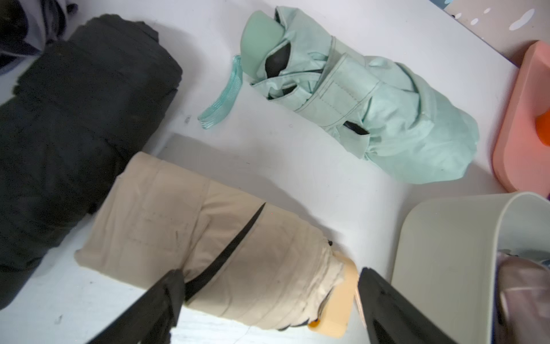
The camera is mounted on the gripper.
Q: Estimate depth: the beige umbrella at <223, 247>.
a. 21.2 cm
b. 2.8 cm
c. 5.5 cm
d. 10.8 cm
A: d
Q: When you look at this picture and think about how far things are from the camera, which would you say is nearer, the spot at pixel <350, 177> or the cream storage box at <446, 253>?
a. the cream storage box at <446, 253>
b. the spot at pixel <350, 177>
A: a
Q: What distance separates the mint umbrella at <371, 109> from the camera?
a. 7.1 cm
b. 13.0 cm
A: b
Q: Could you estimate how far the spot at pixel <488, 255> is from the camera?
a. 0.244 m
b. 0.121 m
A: b
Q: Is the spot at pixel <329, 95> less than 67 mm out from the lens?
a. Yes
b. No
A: b
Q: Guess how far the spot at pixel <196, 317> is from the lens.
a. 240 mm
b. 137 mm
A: b
